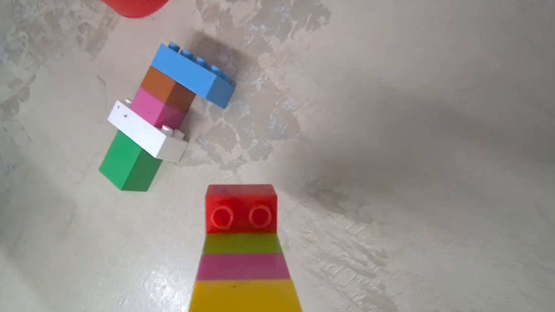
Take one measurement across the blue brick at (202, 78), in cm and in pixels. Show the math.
Actual size ≈ 7.1 cm
Edges: (156, 53), (231, 94)
Apparent size = √((231 − 156)² + (94 − 53)²) = 85 px
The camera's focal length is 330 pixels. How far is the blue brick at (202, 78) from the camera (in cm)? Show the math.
Distance from the camera = focal length × actual size / apparent size = 330 × 7.1 / 85 = 27.6 cm
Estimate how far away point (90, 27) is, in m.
0.366
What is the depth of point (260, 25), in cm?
28.1
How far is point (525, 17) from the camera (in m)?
0.209
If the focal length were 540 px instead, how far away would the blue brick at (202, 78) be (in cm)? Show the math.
Distance from the camera = focal length × actual size / apparent size = 540 × 7.1 / 85 = 45.1 cm
